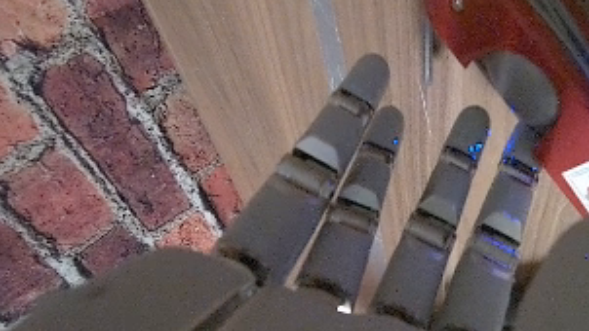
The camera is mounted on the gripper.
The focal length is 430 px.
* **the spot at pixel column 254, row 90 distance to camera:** 14.8 inches
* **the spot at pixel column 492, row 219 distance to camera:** 4.7 inches
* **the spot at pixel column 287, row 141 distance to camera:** 15.1 inches
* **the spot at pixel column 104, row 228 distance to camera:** 20.9 inches
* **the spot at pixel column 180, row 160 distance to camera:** 21.8 inches
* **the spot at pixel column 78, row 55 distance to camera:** 18.3 inches
